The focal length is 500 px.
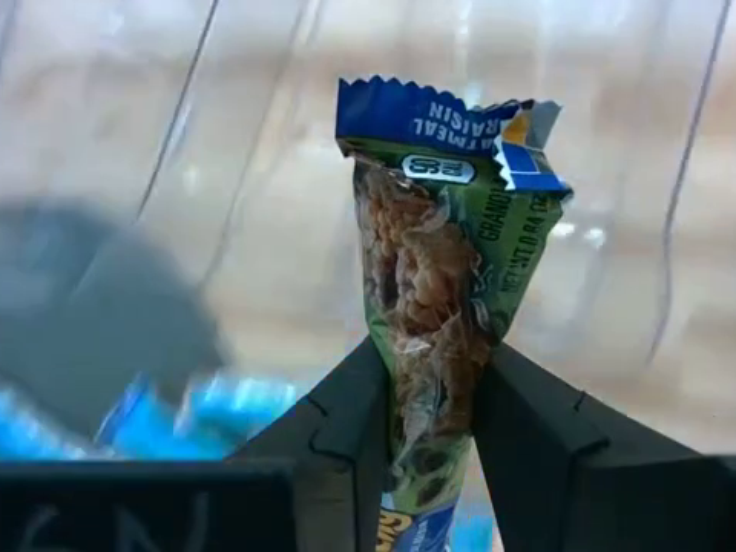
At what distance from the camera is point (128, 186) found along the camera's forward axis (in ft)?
1.164

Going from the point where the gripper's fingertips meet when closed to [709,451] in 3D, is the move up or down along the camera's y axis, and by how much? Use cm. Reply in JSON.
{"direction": "down", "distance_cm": 7.1}

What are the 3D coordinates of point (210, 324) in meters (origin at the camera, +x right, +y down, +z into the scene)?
(-0.101, 0.031, 0.329)

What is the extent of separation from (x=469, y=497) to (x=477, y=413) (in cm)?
20.8

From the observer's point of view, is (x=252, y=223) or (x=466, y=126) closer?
(x=466, y=126)

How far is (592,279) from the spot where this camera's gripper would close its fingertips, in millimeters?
192

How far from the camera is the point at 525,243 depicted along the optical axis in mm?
76

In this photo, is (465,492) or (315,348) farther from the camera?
(315,348)

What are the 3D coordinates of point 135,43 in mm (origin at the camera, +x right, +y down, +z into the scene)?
(-166, -166, 363)

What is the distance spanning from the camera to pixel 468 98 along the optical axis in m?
0.294

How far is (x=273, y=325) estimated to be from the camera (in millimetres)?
317

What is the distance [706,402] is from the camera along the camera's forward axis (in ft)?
0.810

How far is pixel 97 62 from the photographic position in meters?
0.371

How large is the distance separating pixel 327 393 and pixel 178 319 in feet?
0.938

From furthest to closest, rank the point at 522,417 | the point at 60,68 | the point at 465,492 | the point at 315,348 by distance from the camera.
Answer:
the point at 60,68 > the point at 315,348 > the point at 465,492 > the point at 522,417

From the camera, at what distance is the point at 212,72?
1.127ft

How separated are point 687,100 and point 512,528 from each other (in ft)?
0.892

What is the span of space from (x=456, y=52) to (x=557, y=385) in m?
0.269

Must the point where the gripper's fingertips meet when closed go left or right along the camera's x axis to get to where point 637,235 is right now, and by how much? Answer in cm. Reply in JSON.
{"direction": "right", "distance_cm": 13.0}

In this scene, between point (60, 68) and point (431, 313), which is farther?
point (60, 68)

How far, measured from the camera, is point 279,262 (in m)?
0.320

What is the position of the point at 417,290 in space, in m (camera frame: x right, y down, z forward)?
(0.008, 0.002, 0.081)

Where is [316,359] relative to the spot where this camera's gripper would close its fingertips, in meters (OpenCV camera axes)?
(-0.047, 0.033, 0.199)

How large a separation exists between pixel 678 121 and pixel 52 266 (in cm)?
41.4

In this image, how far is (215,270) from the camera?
332mm

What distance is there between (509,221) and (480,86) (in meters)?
0.245

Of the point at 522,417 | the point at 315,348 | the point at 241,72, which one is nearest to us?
the point at 522,417
